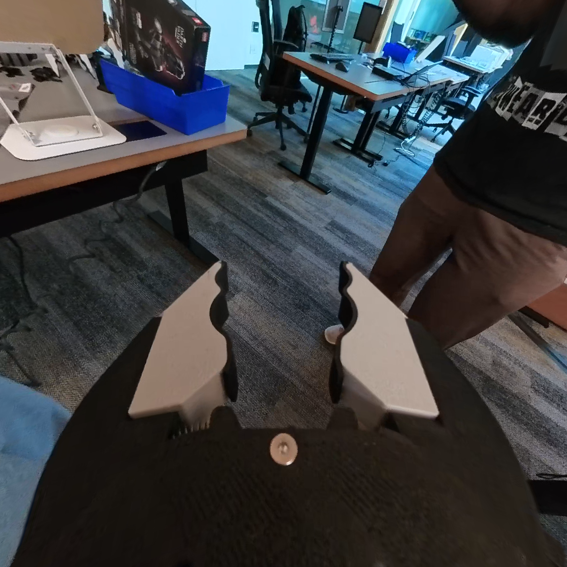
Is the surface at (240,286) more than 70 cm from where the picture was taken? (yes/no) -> yes
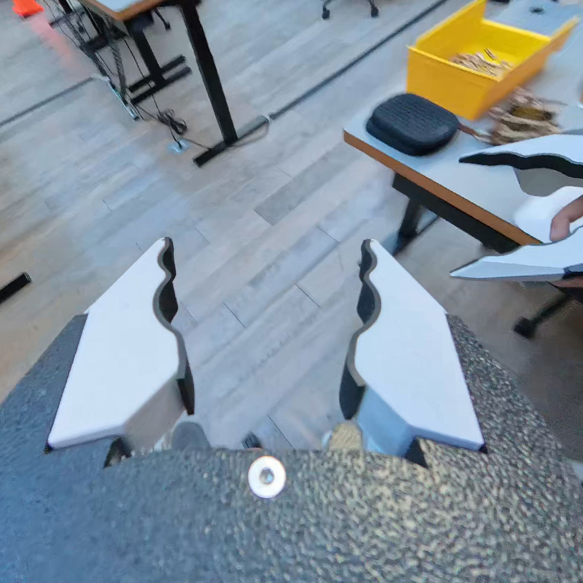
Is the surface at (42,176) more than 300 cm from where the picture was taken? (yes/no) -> no
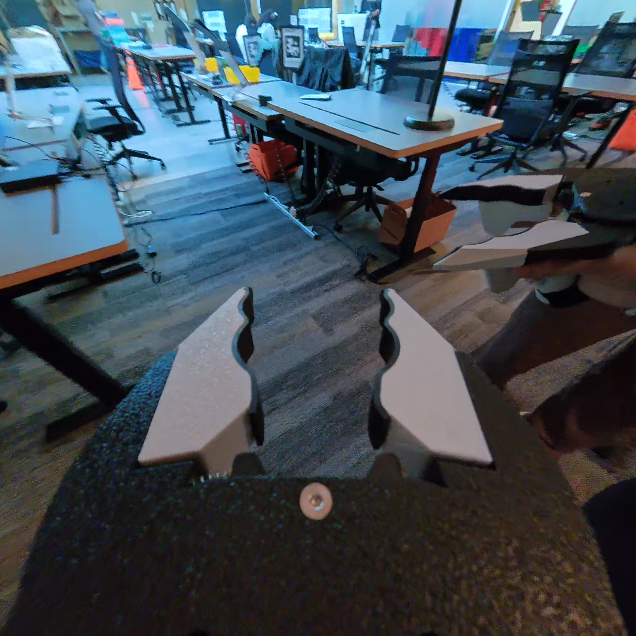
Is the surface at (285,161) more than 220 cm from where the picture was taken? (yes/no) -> yes
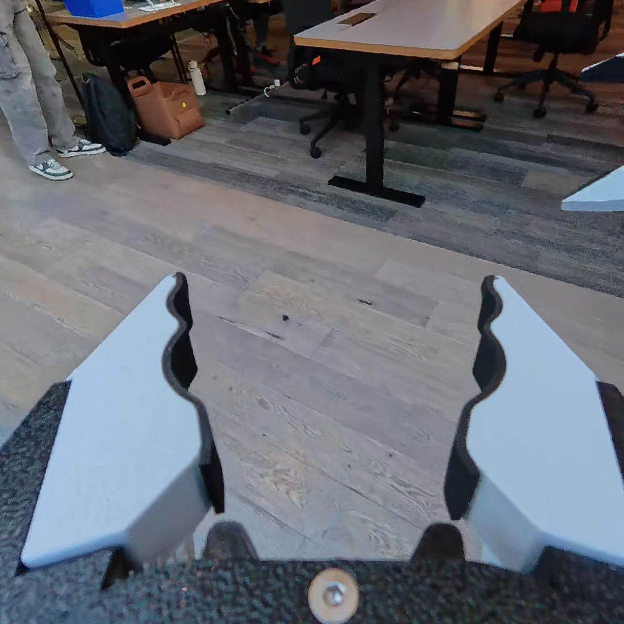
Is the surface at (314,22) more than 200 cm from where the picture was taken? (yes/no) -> yes
